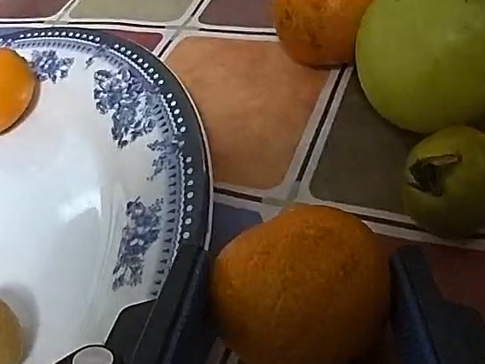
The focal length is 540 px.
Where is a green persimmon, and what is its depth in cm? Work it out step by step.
Location: (453, 180)
Opposite edges: (455, 126), (455, 238)
Size in pixels = 238 − 126 = 112 px
Actual size ≈ 2.9 cm
Depth = focal length × actual size / size in pixels = 540 × 2.9 / 112 = 14.0 cm
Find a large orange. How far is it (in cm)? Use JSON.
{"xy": [301, 288], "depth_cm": 10.3}
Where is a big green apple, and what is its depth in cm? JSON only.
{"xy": [438, 51], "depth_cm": 14.3}
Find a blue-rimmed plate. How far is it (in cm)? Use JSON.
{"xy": [164, 158], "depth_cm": 16.4}
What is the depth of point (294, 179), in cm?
16.7
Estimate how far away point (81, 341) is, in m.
0.130
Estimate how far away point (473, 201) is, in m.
0.129
